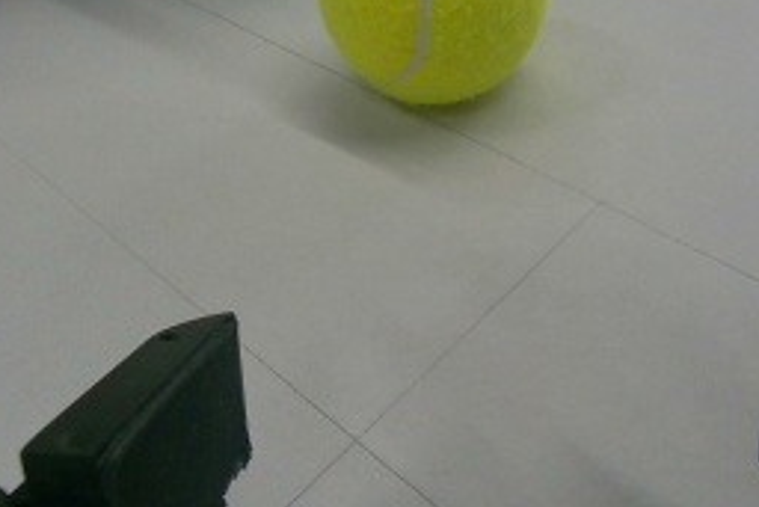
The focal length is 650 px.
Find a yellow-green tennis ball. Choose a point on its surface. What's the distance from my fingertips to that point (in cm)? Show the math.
Where the fingertips would meet: pixel (494, 366), depth ≈ 11.2 cm
Yellow-green tennis ball: pixel (434, 22), depth ≈ 16.2 cm
Ahead = object depth - fingertip depth = 16.2 - 11.2 = 5.0 cm
Right of the fingertips ≈ -1.1 cm
Down from the fingertips ≈ -8.3 cm
Straight-line distance = √(ahead² + right² + down²) = √(5.0² + (-1.1)² + (-8.3)²) = 9.8 cm
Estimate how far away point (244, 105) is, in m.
0.209
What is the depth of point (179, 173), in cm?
19.0
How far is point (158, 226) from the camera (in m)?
0.176
